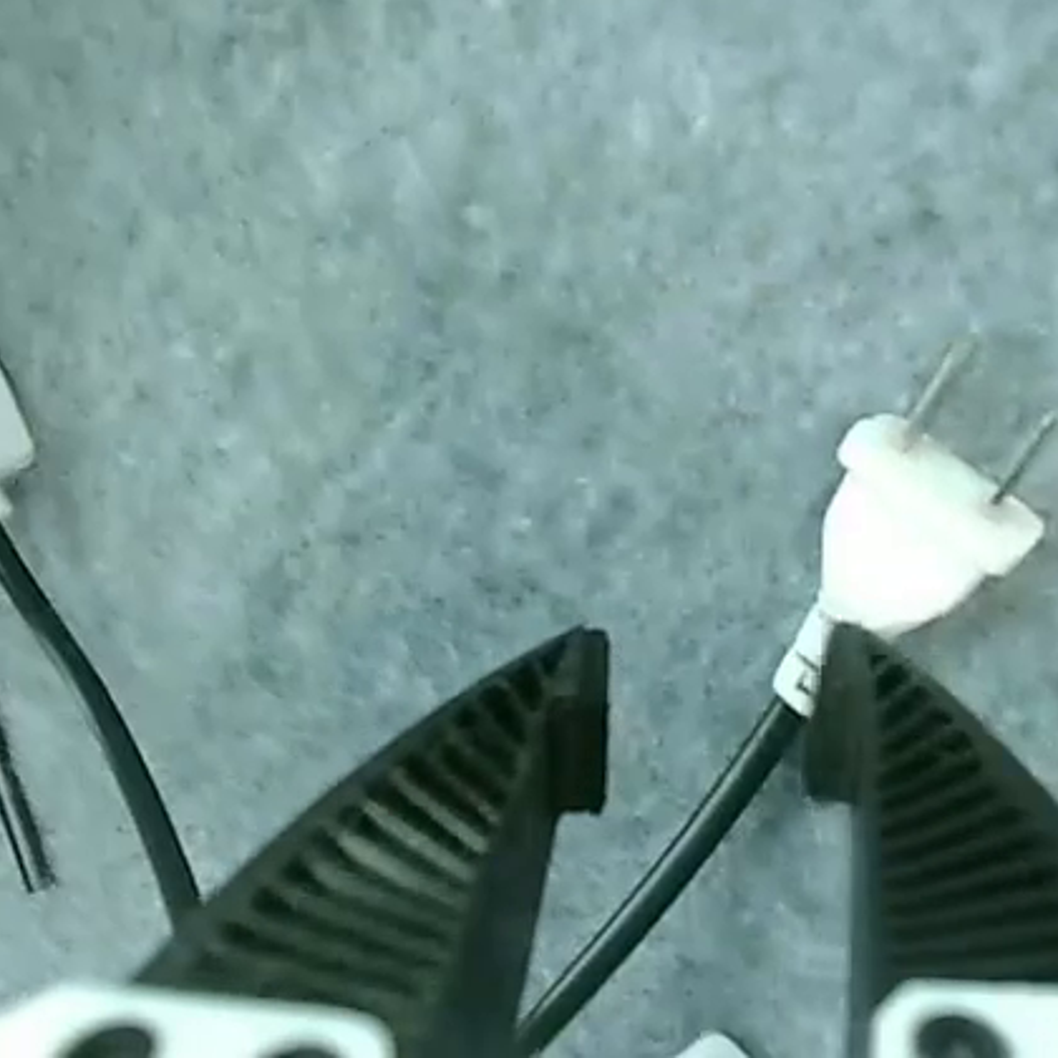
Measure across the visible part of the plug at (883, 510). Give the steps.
True size ≈ 2.2 cm
Edges: (840, 456), (958, 603)
Apparent size = √((958 − 840)² + (603 − 456)²) = 189 px
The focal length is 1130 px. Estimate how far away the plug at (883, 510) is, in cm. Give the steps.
Depth = focal length × true size ÷ apparent size = 1130 × 2.2 ÷ 189 = 13.2 cm
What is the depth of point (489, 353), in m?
0.165
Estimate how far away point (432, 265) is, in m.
0.167
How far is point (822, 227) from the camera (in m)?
0.138
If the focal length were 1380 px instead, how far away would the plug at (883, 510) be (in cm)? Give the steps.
Depth = focal length × true size ÷ apparent size = 1380 × 2.2 ÷ 189 = 16.1 cm
